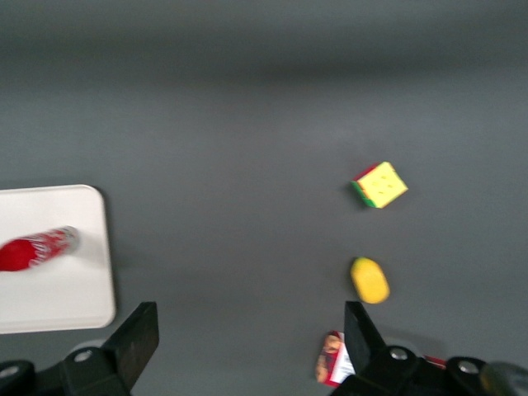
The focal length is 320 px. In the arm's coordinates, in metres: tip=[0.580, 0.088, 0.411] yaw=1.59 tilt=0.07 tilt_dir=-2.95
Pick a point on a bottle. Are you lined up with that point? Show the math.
Bottle: at (25, 252)
Where the gripper would land: (266, 215)
Error right in the picture ≈ -0.339 m
Error up in the picture ≈ -0.033 m
Picture right, in the arm's axes = (cos(yaw), sin(yaw)) = (cos(1.59), sin(1.59)) = (-0.019, 1.000)
Picture up, in the arm's axes = (-sin(yaw), cos(yaw)) = (-1.000, -0.019)
Move = error right × picture right + error up × picture up = -0.339 × (-0.019, 1.000) + (-0.033) × (-1.000, -0.019) = (0.039, -0.338) m
Goal = tip + move = (0.580, 0.088) + (0.039, -0.338) = (0.619, -0.250) m
Length of the move = √(0.039² + (-0.338)²) = 0.340 m
Lined up (within 0.02 m)? 0.340 ≥ 0.02, so no
